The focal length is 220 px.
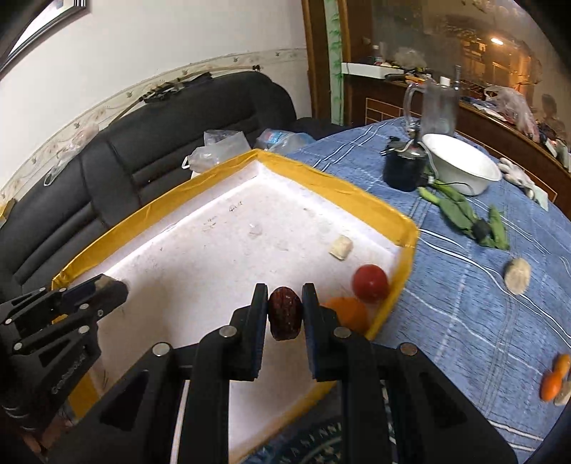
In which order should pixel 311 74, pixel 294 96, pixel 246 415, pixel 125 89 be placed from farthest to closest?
pixel 294 96 > pixel 311 74 > pixel 125 89 > pixel 246 415

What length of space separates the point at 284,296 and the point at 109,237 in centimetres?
20.0

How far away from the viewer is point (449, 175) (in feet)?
0.765

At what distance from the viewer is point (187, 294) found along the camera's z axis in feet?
0.590

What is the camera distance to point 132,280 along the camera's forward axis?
0.187 meters

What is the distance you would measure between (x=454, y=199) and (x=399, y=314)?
177 millimetres

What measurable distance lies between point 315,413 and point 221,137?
74.6 cm

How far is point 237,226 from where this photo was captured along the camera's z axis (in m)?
0.233

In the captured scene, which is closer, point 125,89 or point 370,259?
point 370,259

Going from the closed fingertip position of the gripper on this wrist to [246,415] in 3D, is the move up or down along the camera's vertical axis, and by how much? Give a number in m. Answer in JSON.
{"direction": "down", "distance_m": 0.087}

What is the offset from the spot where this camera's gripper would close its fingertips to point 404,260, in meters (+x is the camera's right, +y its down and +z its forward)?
(0.096, -0.017, 0.027)

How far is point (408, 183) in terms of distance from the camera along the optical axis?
0.837ft

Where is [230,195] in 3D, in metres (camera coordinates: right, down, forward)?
(-0.066, -0.051, 0.271)

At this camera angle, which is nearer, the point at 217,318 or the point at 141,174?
the point at 217,318

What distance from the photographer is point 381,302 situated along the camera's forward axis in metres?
0.149

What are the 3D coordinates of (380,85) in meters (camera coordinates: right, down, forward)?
(0.427, -0.654, 0.720)

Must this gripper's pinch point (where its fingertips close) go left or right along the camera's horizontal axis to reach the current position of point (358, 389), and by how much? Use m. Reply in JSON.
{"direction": "right", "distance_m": 0.020}

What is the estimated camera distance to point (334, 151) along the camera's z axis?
1.135 feet

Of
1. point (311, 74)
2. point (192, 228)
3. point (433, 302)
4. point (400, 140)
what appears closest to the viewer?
point (433, 302)

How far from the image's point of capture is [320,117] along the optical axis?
1.221 meters

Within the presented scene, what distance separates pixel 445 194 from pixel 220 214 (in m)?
0.292

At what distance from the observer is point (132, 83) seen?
2.143ft

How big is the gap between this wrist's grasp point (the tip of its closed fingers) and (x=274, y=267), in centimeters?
6.8

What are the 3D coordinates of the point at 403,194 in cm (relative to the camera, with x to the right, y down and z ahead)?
(15.9, -5.4, 25.6)

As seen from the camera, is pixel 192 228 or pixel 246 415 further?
pixel 192 228

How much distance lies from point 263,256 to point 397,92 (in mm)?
915

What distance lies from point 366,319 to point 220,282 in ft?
0.414
